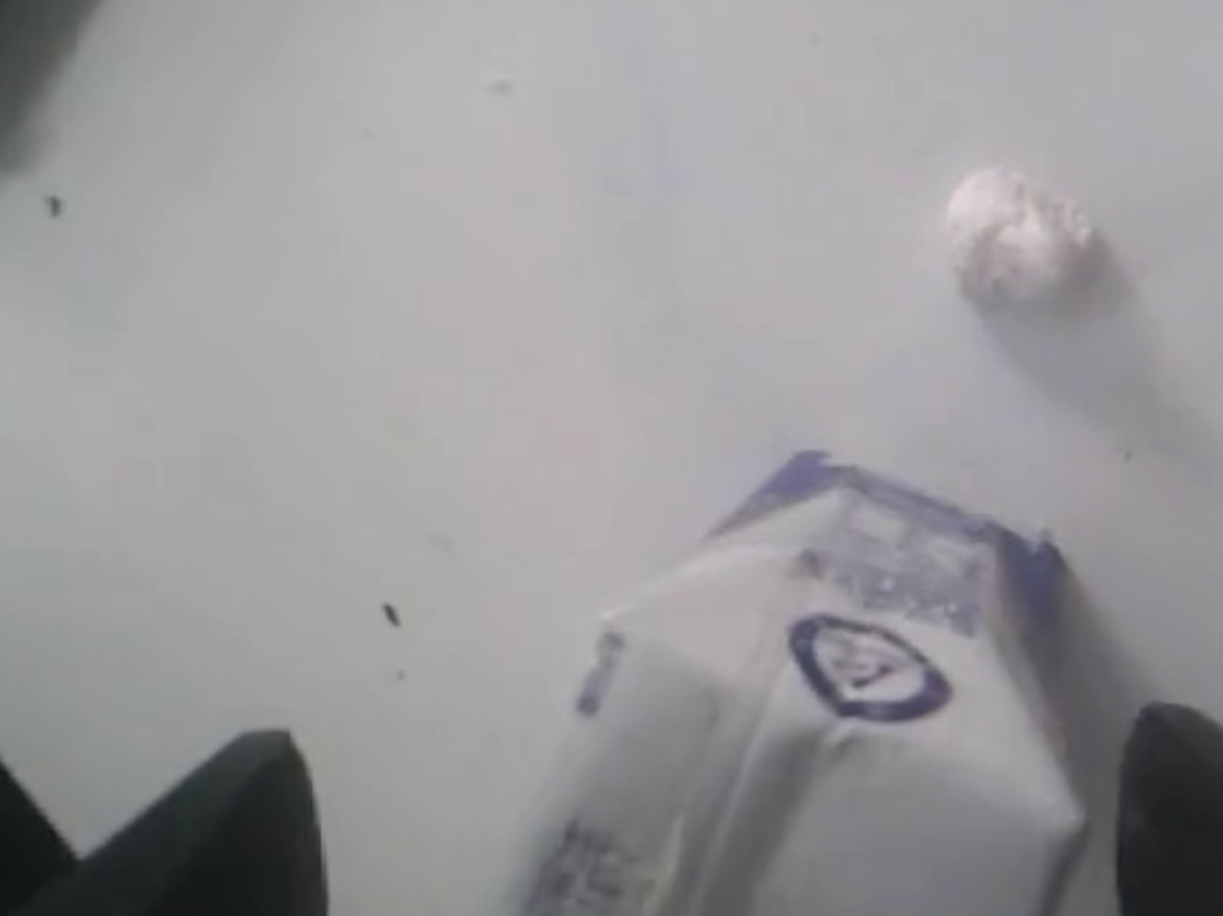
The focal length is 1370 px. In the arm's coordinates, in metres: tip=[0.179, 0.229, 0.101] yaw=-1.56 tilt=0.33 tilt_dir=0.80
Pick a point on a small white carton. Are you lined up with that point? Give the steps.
Small white carton: at (760, 855)
Spot straight below the gripper: (687, 851)
Offset right in the image ≈ 0.009 m
Offset up in the image ≈ 0.007 m
Image right, in the arm's axes = (cos(yaw), sin(yaw)) = (cos(-1.56), sin(-1.56)) = (0.011, -1.000)
Image up, in the arm's axes = (-sin(yaw), cos(yaw)) = (1.000, 0.011)
Move = offset right * image right + offset up * image up = 0.009 * (0.011, -1.000) + 0.007 * (1.000, 0.011) = (0.007, -0.009) m
Goal = tip + move = (0.179, 0.229) + (0.007, -0.009) = (0.186, 0.220) m
Length of the move = sqrt(0.007^2 + (-0.009)^2) = 0.011 m
Lined up (within 0.02 m)? 0.011 < 0.02, so yes
